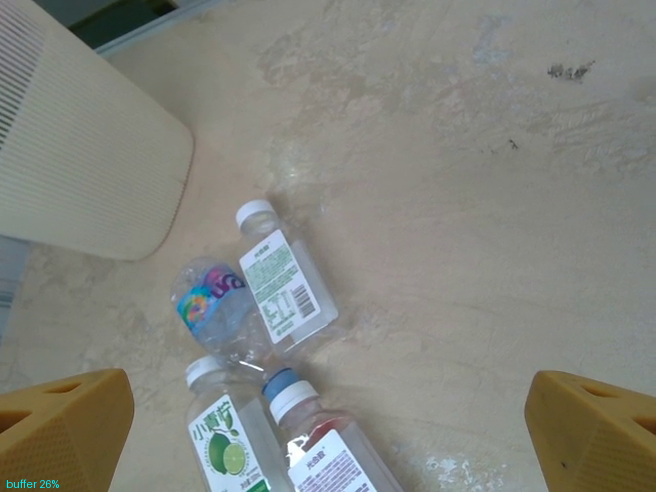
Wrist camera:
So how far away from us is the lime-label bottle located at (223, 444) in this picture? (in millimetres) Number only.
337

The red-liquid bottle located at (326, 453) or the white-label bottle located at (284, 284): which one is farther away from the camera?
white-label bottle

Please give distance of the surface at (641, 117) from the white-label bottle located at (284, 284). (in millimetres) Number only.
306

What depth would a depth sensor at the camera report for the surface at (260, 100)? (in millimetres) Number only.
503

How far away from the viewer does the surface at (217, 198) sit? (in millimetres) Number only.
488

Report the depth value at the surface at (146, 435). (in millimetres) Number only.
434

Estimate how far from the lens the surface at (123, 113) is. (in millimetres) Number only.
426

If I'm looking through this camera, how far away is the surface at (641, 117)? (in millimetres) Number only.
297

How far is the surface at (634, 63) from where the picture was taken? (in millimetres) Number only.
310

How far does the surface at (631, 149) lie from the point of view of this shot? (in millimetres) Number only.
294

